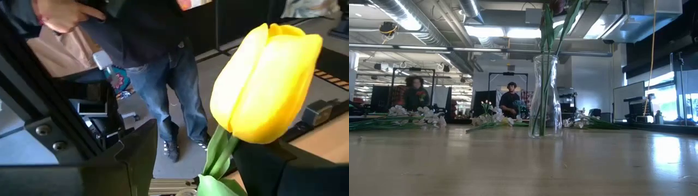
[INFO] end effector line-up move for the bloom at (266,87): 1.0 inches to the right / 1.4 inches up
